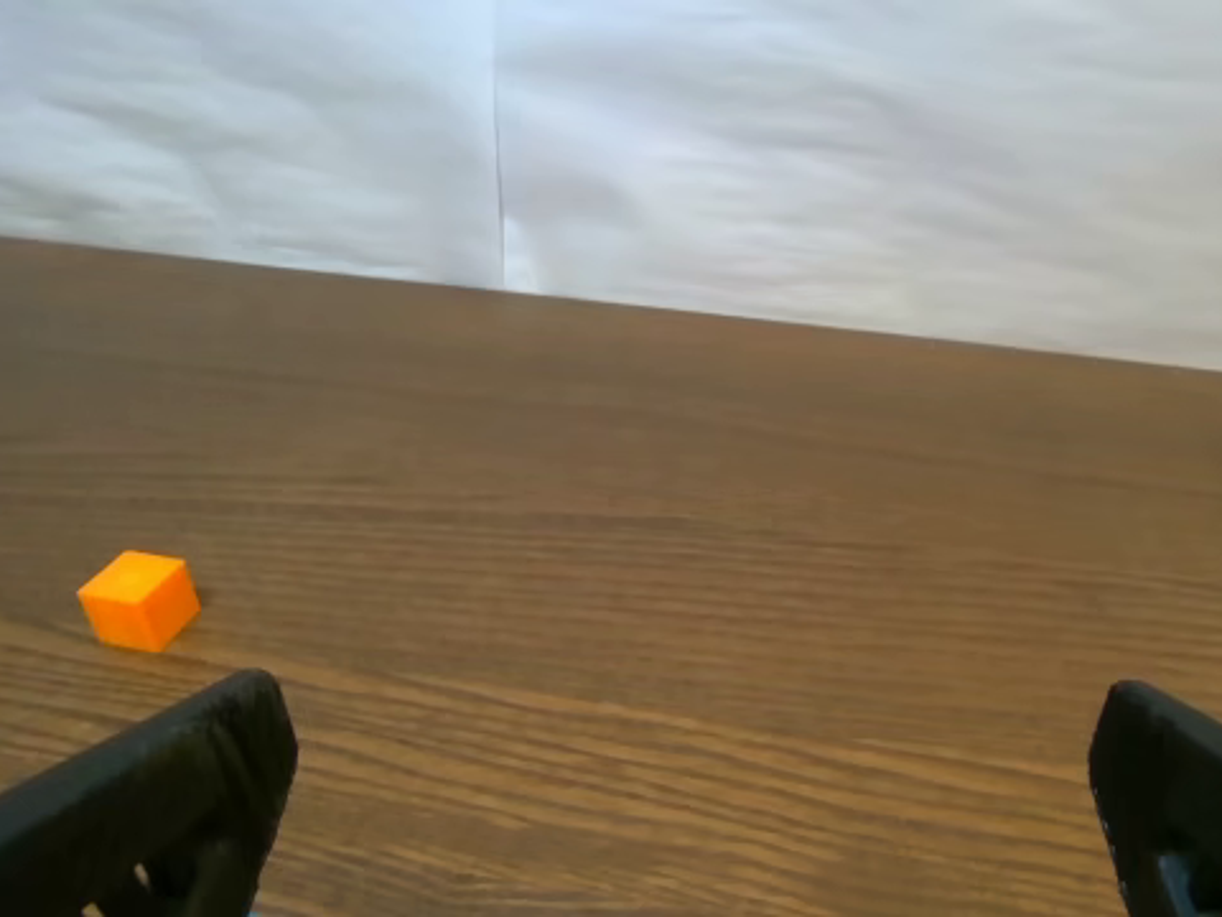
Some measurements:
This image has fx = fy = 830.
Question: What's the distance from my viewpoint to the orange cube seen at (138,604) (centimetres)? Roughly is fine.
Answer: 31 cm

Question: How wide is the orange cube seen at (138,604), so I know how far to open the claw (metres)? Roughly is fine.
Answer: 0.04 m

